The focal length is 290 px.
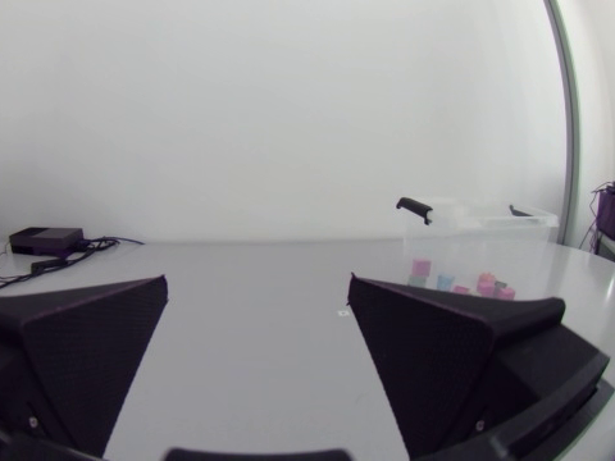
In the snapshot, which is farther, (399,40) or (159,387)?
(399,40)

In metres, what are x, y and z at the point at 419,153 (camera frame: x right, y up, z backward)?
(0.352, 0.228, -0.828)

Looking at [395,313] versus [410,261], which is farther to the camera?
[410,261]

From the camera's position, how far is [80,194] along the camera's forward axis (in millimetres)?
677

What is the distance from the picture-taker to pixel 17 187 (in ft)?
2.009

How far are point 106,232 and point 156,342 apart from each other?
0.569m

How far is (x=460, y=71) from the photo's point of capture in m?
0.782

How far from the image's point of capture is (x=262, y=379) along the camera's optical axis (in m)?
0.307

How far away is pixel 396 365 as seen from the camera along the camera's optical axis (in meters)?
0.076

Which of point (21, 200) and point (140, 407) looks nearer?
point (140, 407)

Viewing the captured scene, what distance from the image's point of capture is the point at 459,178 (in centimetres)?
87.7

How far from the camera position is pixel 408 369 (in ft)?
0.233

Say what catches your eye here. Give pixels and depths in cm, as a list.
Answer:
- bricks (443, 281): 39.0 cm
- container (478, 231): 34.8 cm

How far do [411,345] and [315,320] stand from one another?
38.9 cm

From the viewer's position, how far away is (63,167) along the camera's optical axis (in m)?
0.642

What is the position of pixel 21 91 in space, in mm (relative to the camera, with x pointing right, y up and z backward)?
(-942, 462, -525)

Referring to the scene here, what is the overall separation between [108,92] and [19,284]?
1.909ft

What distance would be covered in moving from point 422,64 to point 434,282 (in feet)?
2.316
